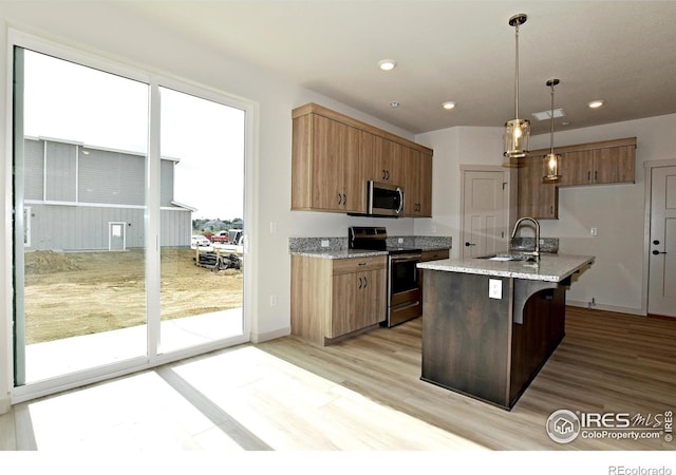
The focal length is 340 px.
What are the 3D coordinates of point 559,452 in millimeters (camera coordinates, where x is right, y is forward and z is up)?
(1167, 1808, -1134)

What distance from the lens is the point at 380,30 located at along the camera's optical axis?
2.68 m

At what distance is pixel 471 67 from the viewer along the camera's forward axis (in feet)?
10.8

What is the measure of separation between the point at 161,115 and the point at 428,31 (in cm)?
229

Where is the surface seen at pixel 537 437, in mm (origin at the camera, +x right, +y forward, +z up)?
(1122, 1932, -1128)

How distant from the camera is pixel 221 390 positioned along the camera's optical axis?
2449 mm

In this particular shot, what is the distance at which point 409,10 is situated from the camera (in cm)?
243

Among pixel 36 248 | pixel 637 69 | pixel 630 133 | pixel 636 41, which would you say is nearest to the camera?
pixel 36 248

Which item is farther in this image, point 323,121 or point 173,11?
point 323,121

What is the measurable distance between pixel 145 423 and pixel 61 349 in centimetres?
102

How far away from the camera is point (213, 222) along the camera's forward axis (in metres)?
3.30

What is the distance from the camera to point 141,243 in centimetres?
281

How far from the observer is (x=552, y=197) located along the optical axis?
17.0ft

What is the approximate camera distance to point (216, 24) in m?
2.66

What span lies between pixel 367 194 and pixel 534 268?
7.11 feet

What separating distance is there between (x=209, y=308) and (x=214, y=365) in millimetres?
628

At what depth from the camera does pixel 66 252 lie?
97.4 inches

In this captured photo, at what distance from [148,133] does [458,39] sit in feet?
8.72

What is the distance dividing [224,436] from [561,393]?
2.31m

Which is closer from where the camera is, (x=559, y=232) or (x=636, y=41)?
(x=636, y=41)

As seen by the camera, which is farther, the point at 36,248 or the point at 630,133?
the point at 630,133

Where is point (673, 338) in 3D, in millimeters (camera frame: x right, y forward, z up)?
(3675, 3756, -1105)

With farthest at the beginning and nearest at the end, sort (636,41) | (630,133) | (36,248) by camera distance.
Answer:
(630,133) → (636,41) → (36,248)
